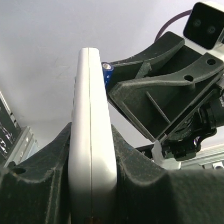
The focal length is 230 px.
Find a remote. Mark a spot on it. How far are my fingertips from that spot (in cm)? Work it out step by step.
Where the fingertips would meet: pixel (90, 126), depth ~ 14.9 cm
Remote: pixel (88, 86), depth ~ 12.4 cm
Forward = object depth - fingertip depth = 12.4 - 14.9 = -2.5 cm
Right of the fingertips ~ -0.1 cm
Down from the fingertips ~ -2.4 cm
Total distance = sqrt(forward**2 + right**2 + down**2) = sqrt((-2.5)**2 + (-0.1)**2 + (-2.4)**2) = 3.5 cm
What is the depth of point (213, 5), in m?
0.245
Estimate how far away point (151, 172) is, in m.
0.073
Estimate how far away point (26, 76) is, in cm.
76.6
